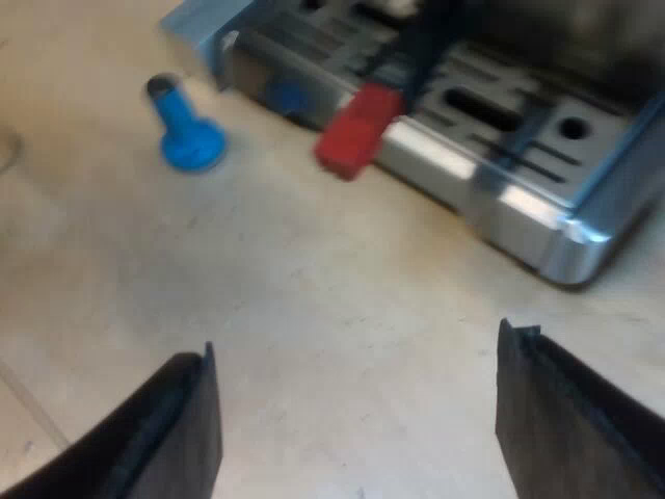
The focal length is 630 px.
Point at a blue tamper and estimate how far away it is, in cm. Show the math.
Position in the image: (187, 130)
Edges: (148, 97), (214, 166)
Span in pixels = sqrt((214 - 148)**2 + (166 - 97)**2) = 95 px
Real span ~ 7.1 cm
Depth = focal length * real span / span in pixels = 630 * 7.1 / 95 = 47.1 cm
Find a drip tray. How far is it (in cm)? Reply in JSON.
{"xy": [499, 156], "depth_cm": 39.5}
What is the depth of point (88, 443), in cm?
8.2
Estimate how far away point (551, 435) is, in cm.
9.8
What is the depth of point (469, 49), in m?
0.45
